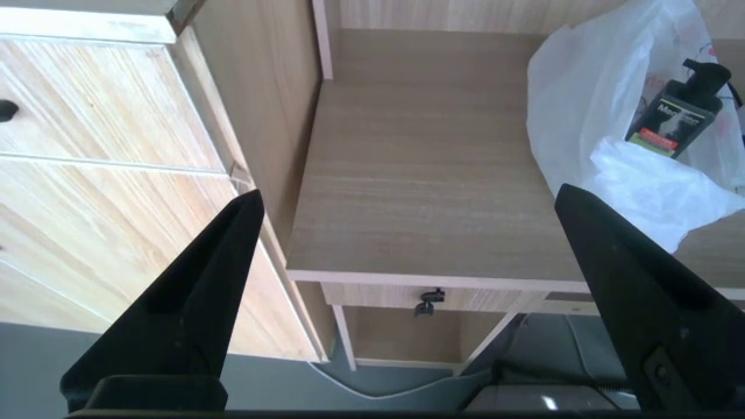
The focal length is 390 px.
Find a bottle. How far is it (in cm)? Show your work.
Pixel: (683, 108)
Edges: (661, 91), (705, 128)
Apparent size = sqrt((705 - 661)**2 + (128 - 91)**2) = 57 px
True size ~ 6.2 cm
Distance from the camera = focal length * true size / apparent size = 390 * 6.2 / 57 = 42.4 cm
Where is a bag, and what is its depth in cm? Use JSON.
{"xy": [607, 63], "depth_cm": 39.9}
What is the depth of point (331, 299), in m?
0.53
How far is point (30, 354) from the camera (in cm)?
110.9
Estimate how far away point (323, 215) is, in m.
0.45
